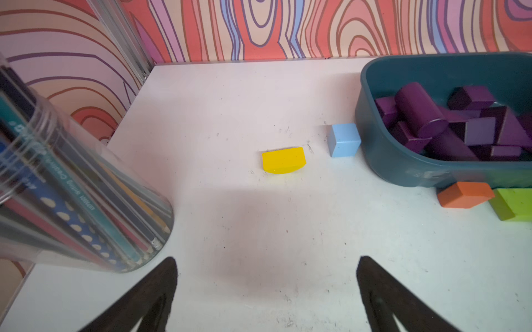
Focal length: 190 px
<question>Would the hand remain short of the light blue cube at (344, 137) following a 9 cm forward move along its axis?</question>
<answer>yep</answer>
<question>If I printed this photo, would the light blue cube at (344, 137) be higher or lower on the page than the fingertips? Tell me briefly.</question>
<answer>In the photo, the light blue cube at (344, 137) appears higher than the fingertips.</answer>
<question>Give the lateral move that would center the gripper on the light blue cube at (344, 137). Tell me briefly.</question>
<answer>Around 9.4 cm right.</answer>
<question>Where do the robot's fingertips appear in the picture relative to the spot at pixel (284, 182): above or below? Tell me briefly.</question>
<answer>In the picture, the robot's fingertips are below the spot at pixel (284, 182).</answer>
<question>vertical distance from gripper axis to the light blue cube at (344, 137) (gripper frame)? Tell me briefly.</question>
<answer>Nudge it 1.2 cm up.</answer>
